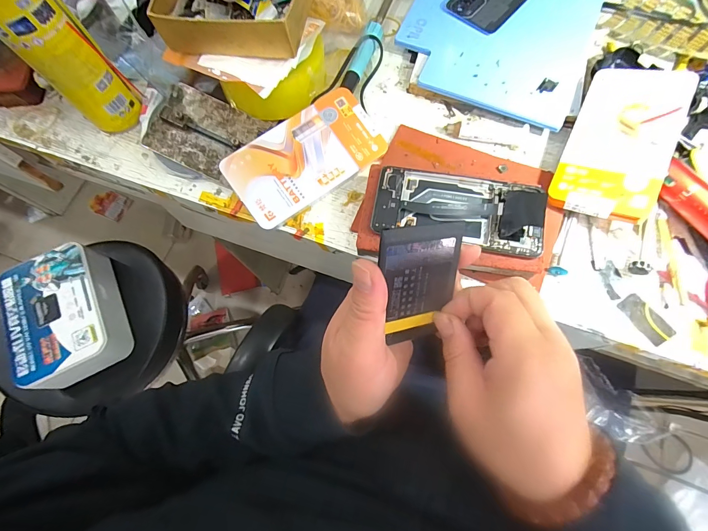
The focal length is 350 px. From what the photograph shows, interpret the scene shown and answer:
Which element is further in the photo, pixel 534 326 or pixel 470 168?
pixel 470 168

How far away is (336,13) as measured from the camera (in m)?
0.436

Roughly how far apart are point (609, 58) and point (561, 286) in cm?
29.8

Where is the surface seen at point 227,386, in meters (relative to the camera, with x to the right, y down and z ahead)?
(-0.102, 0.097, 0.280)

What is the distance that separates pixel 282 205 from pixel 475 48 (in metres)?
0.305

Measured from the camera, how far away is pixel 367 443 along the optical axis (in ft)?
0.934

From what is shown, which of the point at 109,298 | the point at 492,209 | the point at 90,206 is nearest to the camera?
the point at 492,209

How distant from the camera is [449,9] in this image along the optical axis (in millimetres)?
442

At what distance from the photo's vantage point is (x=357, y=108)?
39.3cm

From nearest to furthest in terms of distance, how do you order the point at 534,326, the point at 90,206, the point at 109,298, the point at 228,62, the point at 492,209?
the point at 534,326 < the point at 492,209 < the point at 228,62 < the point at 109,298 < the point at 90,206

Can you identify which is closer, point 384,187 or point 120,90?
point 384,187

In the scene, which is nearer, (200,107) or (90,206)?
(200,107)

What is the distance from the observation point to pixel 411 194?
1.156ft

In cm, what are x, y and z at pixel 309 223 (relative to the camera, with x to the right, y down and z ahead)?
(-4.9, -4.7, 38.7)

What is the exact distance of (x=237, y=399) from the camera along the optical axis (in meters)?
0.270

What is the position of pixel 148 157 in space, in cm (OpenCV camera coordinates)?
(-25.1, -13.2, 42.4)

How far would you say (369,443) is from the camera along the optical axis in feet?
0.936

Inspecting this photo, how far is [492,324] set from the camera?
21.3 cm

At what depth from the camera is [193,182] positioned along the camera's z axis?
40.7 cm

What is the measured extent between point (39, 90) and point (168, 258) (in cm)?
85.5

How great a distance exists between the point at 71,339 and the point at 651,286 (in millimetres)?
814

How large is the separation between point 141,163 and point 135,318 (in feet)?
1.252

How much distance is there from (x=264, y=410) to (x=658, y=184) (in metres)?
0.408
